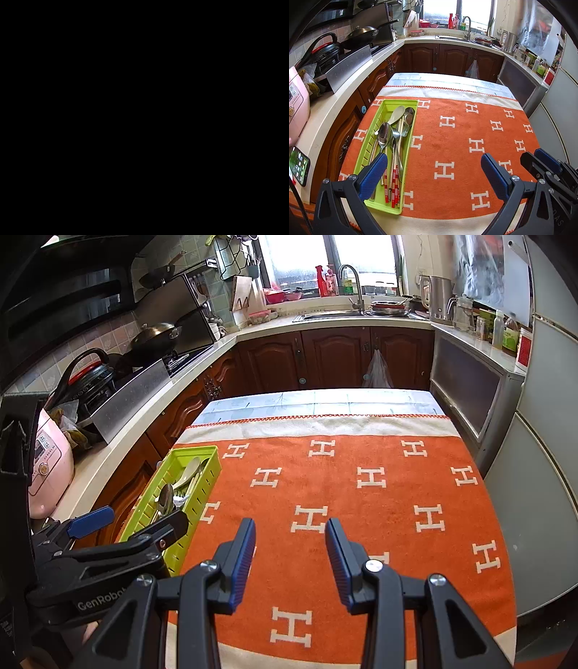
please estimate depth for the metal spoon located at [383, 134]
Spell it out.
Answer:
Twenty-seven centimetres
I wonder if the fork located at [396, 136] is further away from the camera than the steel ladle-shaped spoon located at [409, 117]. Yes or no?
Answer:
No
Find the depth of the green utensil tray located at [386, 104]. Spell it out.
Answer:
Thirty-four centimetres
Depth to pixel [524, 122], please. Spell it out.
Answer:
Thirty-five centimetres
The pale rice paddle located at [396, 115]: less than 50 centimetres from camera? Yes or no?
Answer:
Yes
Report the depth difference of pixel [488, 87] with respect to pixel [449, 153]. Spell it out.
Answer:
Twenty-three centimetres
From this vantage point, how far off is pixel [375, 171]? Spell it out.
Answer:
Eight centimetres
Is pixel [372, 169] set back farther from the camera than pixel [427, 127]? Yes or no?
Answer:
No
